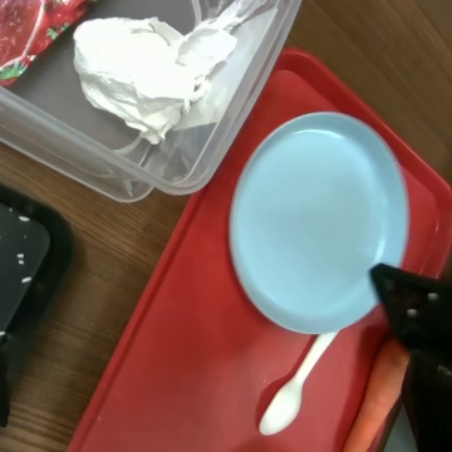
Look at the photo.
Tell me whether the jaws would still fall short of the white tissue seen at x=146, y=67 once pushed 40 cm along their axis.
No.
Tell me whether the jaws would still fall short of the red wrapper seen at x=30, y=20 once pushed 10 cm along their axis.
Yes.
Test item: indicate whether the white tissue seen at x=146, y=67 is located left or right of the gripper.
Left for the white tissue seen at x=146, y=67.
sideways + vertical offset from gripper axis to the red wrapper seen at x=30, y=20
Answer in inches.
To line the gripper up with the red wrapper seen at x=30, y=20 in its own frame, it should move 4.2 in to the left and 3.0 in up.
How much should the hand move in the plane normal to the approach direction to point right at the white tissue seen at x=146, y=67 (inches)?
Move the gripper 1.5 in to the left and 2.0 in up.
